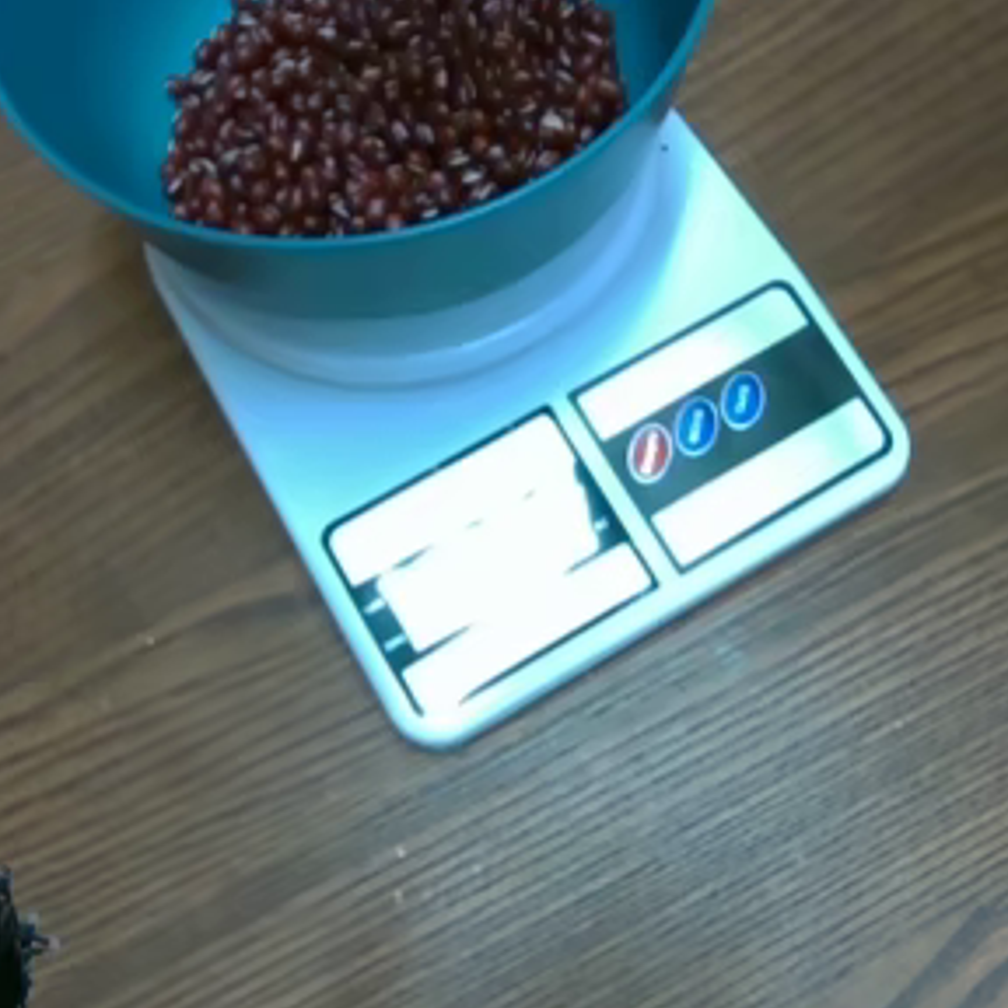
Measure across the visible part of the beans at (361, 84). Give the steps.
Physical size ≈ 11.8 cm
Opposite edges: (173, 112), (613, 47)
Apparent size = √((613 − 173)² + (112 − 47)²) = 445 px
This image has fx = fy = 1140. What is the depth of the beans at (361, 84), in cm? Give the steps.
Depth = focal length × physical size / apparent size = 1140 × 11.8 / 445 = 30.2 cm
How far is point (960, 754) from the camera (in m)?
0.29
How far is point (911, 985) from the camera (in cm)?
26.8
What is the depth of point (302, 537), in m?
0.29
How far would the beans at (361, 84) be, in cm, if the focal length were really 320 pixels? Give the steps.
Depth = focal length × physical size / apparent size = 320 × 11.8 / 445 = 8.5 cm
